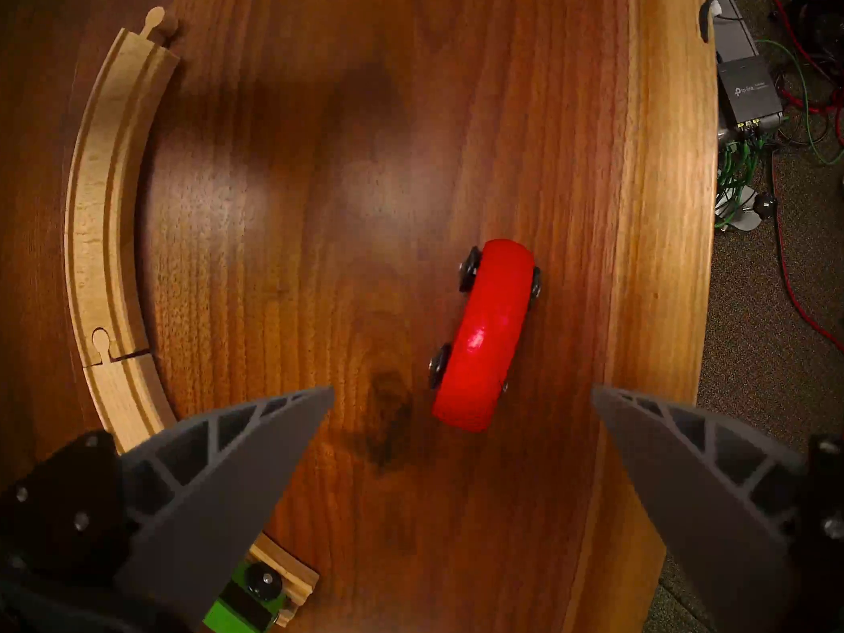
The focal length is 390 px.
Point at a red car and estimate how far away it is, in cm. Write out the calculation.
Pixel: (481, 333)
Opposite edges: (451, 425), (513, 241)
Size in pixels = √((513 - 451)² + (425 - 241)²) = 194 px
Real size ≈ 7.3 cm
Depth = focal length · real size / size in pixels = 390 · 7.3 / 194 = 14.7 cm
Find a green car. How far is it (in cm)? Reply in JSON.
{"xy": [240, 616], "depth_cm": 13.8}
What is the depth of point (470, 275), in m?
0.154
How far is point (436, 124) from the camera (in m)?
0.163
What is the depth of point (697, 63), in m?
0.159
